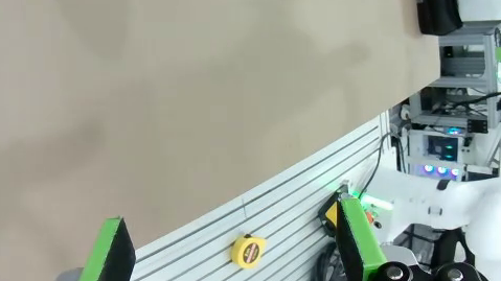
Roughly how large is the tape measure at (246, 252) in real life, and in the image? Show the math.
True size ≈ 6.0 cm
Edges: (242, 268), (251, 236)
Size in the image = √((251 - 242)² + (268 - 236)²) = 33 px
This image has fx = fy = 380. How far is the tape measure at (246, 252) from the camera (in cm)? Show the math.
Depth = focal length · true size / size in the image = 380 · 6.0 / 33 = 69.1 cm
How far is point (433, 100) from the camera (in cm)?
254.4
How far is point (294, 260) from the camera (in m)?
0.769
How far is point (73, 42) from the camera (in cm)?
32.6
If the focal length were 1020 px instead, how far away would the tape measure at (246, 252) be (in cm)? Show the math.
Depth = focal length · true size / size in the image = 1020 · 6.0 / 33 = 185.5 cm
